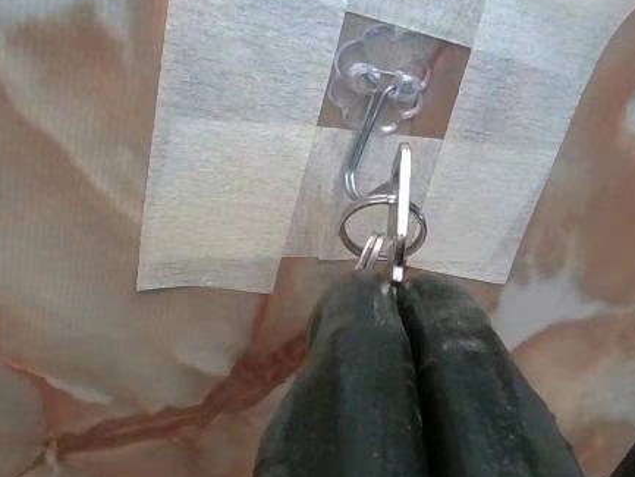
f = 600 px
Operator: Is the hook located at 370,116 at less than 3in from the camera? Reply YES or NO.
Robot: NO.
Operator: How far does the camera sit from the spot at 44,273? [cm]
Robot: The spot at 44,273 sits about 14cm away.
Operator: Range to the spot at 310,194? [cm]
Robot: I'd estimate 15cm.
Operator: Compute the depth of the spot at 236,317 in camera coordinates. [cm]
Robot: The depth is 17cm.
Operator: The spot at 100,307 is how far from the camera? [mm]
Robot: Maybe 153mm.
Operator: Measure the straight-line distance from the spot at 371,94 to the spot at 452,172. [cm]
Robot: 3cm
